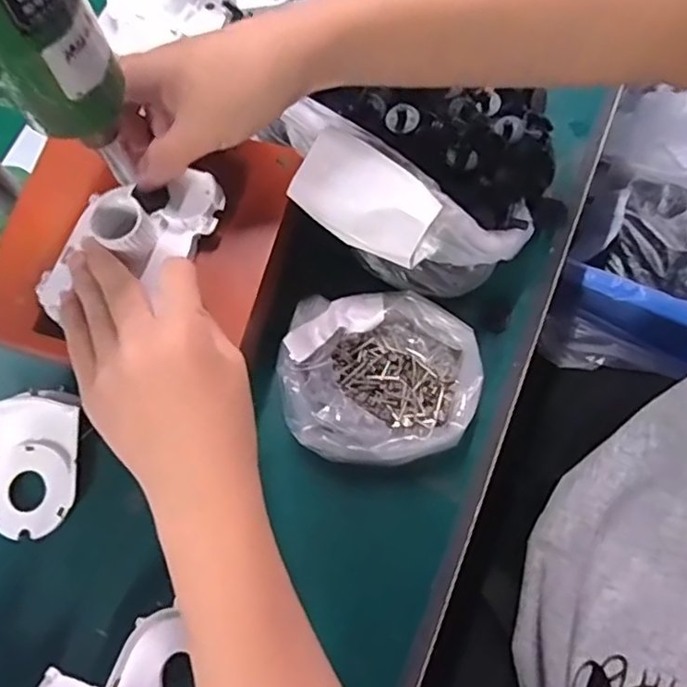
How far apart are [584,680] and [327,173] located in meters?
0.272

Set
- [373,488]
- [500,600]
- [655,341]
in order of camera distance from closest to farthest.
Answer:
[373,488] < [500,600] < [655,341]

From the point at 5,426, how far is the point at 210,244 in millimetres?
172

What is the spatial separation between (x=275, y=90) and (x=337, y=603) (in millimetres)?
262

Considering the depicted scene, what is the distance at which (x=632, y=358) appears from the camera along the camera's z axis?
1.889 feet

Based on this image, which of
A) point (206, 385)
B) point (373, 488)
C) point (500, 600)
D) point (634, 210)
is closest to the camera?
point (206, 385)

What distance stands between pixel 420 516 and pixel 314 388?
0.098 meters

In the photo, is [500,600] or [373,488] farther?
[500,600]

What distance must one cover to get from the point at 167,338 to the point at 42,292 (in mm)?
102

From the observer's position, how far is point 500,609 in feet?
1.551

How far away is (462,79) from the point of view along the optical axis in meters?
0.307

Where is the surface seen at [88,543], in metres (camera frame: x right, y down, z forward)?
(-0.155, 0.121, 0.371)

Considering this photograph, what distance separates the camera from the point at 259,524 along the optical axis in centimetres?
27.1

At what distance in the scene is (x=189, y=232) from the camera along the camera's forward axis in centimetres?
31.8

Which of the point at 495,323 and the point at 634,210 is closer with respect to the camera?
the point at 495,323

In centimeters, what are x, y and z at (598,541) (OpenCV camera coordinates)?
(13.9, 10.7, 34.3)

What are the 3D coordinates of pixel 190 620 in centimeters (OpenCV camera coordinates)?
(-6.3, 11.4, 25.5)

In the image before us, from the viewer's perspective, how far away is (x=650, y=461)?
329 millimetres

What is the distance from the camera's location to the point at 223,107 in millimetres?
281

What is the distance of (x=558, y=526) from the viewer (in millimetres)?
386

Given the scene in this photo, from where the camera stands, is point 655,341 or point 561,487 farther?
point 655,341

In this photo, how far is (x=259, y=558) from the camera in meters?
0.265
